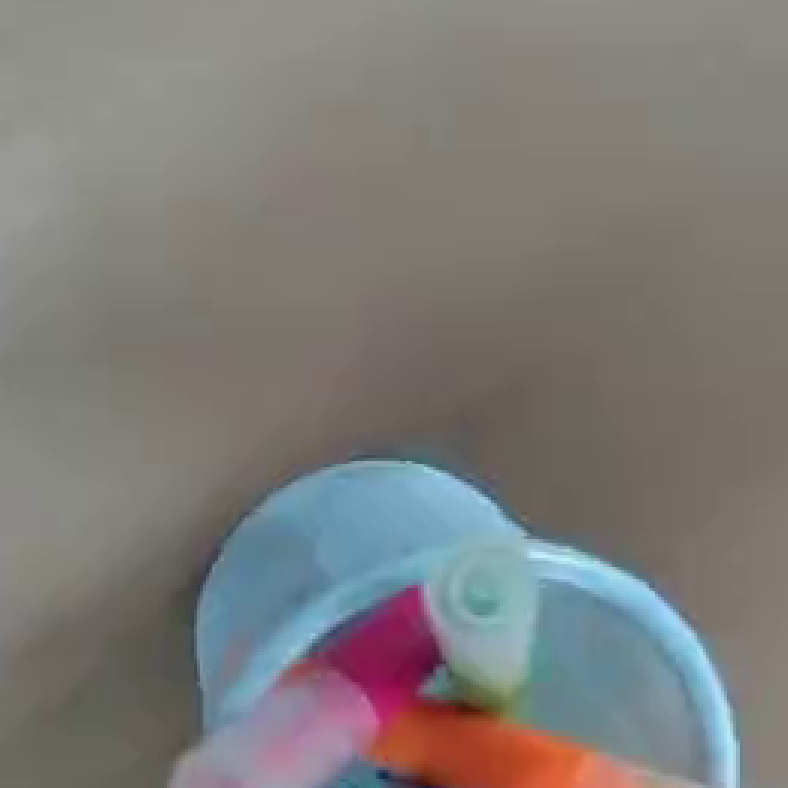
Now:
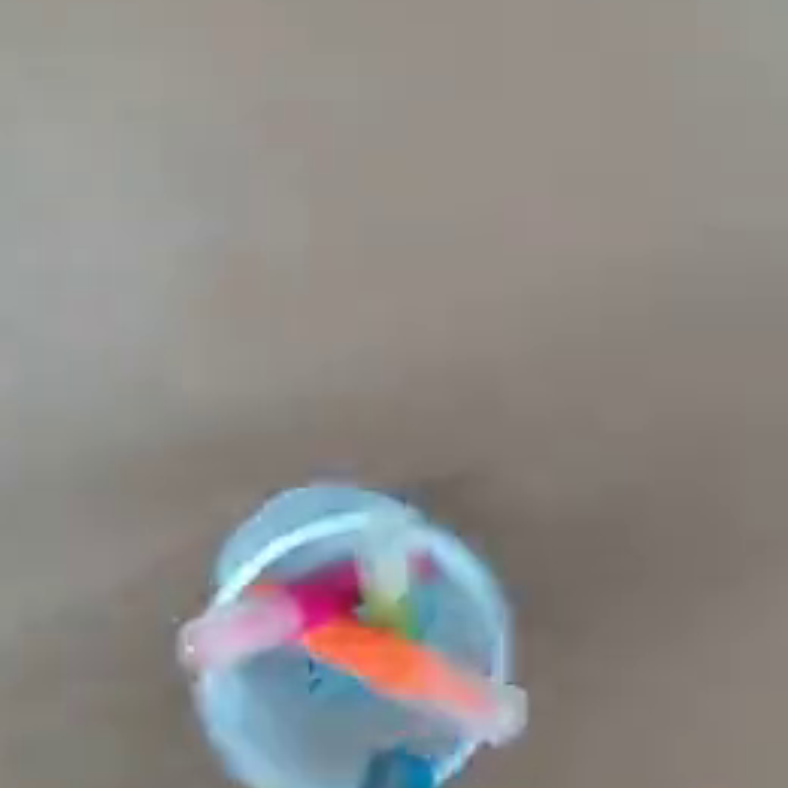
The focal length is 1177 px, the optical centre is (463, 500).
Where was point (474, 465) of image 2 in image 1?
[549, 384]
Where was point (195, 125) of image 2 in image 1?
out of view
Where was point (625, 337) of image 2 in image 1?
[740, 125]
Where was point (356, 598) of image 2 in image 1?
[433, 663]
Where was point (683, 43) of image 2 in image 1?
out of view
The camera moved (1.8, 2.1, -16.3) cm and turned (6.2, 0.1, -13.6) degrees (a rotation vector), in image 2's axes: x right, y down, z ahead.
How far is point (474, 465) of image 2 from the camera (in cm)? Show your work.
Same point in image 1: (549, 384)
Lens distortion: small
With the camera's turn undone = (549, 384) rotated by (-6.2, -0.1, 13.6) degrees = (556, 534)
Parallax in x = 556 - 474 = 82 px
Pixels from centre = 556 - 463 = 93 px
Depth = (focal length * move right - pixels from centre * move ahead) / parallax = (1177 * 1.8 - 93 * (-16.3)) / 82 = (2118.6 - (-1515.9)) / 82 = 3634.5 / 82 = 44.3 cm
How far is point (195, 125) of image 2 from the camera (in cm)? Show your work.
Same point in image 1: out of view, so can't triangulate
Estimated depth: about 39.6 cm
